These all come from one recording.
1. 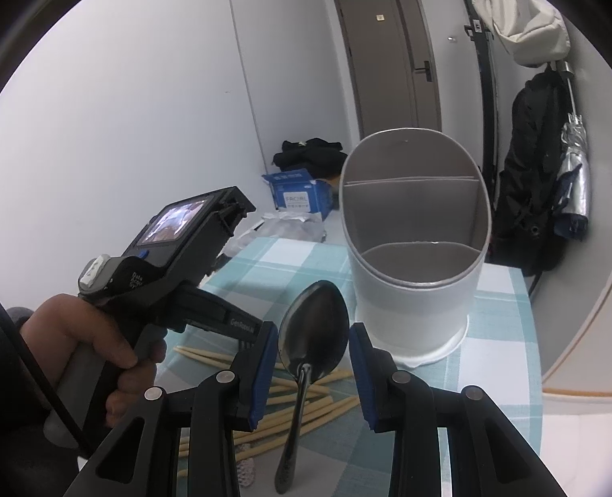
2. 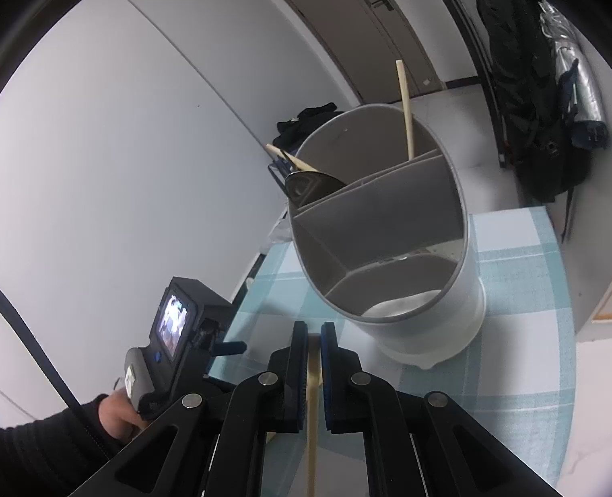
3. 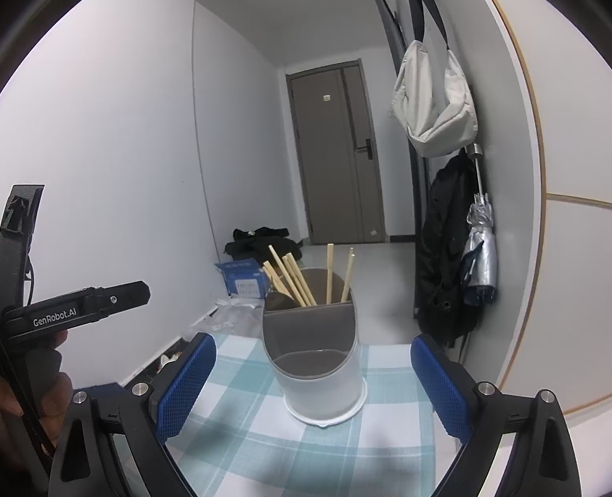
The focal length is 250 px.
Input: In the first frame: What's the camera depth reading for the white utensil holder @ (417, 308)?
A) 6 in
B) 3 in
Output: A)
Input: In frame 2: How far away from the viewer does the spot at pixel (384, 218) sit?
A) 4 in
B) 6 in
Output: B)
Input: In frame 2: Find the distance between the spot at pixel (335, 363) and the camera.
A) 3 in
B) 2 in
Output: A)
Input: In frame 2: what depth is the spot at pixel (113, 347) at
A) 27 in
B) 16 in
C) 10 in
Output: A)
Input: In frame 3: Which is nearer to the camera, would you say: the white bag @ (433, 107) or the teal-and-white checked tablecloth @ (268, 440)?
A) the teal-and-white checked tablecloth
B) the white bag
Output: A)
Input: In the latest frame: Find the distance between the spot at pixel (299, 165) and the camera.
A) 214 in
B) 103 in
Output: B)
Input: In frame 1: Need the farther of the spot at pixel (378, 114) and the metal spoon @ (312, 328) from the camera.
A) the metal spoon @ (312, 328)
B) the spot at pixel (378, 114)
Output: B)
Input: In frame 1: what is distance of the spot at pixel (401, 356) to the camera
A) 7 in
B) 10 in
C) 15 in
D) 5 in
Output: A)
